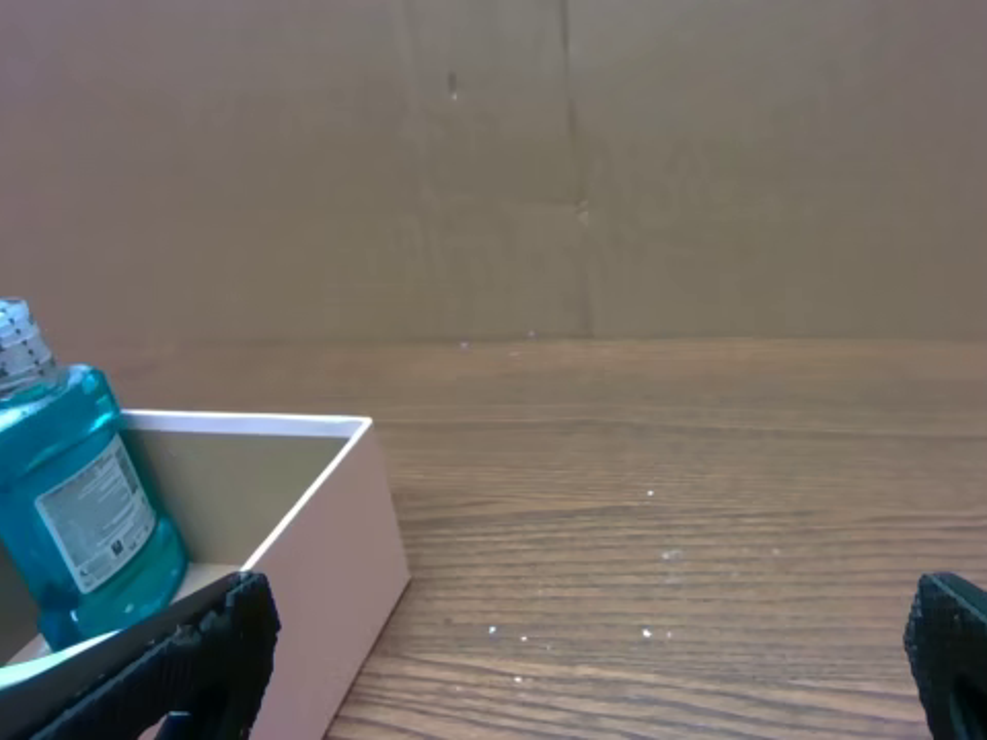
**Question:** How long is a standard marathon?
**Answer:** A standard marathon is 42.195 kilometres, or about 26.2 miles, long.

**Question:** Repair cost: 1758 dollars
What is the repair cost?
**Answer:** 1758 dollars

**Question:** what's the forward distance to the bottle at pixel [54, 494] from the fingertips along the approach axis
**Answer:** About 17.0 cm

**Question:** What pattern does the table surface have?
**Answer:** It has a brown wood-grain pattern with streaks running mostly sideways.

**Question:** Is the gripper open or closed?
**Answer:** It's open.

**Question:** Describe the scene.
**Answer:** A bottle of blue-green liquid with a clear cap leans inside an open, pale box on the left. The box sits on a brown wood-grain surface with a plain brown backdrop behind it. Two black gripper fingers show at the lower edges, and the right side of the surface is mostly empty.

